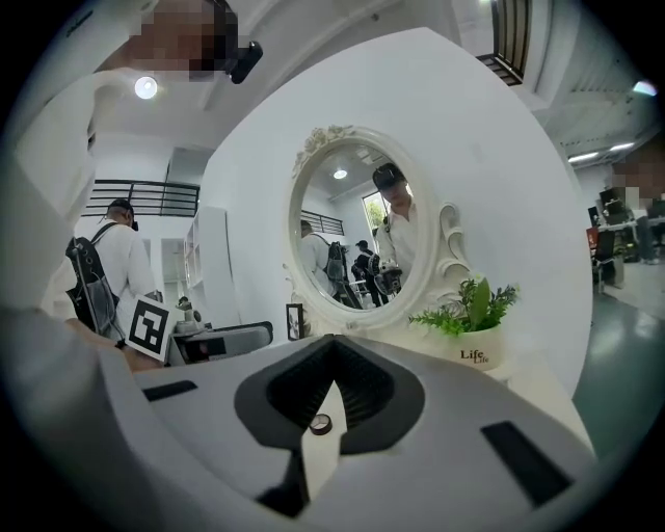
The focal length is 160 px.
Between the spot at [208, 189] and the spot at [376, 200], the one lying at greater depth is the spot at [208, 189].
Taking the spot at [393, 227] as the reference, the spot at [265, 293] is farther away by 40.2 cm.
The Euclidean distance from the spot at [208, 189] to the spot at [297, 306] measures 268.6 cm.
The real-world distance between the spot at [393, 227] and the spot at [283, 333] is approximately 71.1 cm.
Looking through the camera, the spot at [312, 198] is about 61.1 cm away.
